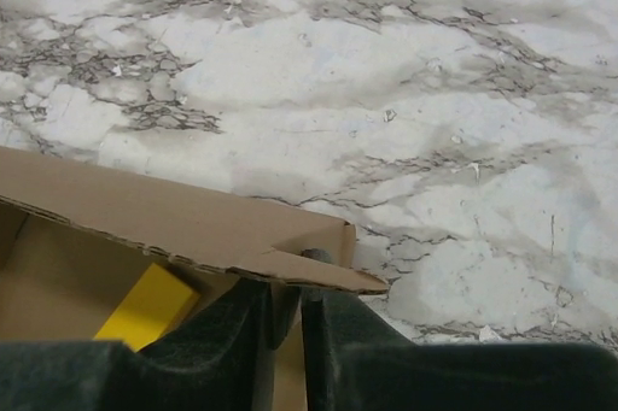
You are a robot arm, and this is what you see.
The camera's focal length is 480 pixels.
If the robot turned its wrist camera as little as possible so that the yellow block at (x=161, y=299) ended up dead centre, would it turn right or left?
left
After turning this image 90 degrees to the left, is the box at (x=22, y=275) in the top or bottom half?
bottom
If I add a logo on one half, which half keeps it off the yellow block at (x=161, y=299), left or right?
right
